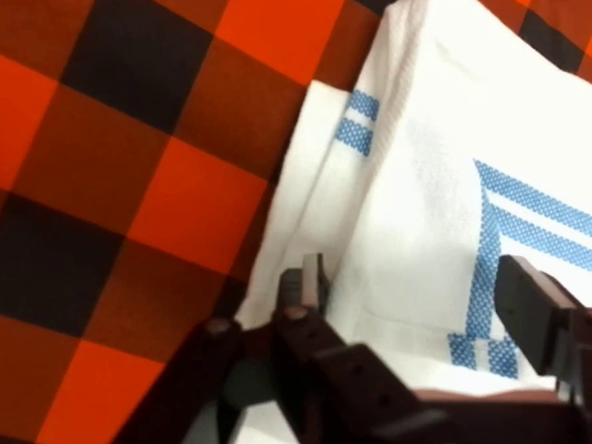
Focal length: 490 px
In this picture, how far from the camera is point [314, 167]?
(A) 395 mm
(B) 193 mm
(B)
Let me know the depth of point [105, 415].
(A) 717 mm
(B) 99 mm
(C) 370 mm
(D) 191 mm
(D)
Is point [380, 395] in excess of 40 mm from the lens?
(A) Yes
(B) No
(A)
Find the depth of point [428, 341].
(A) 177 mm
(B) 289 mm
(A)
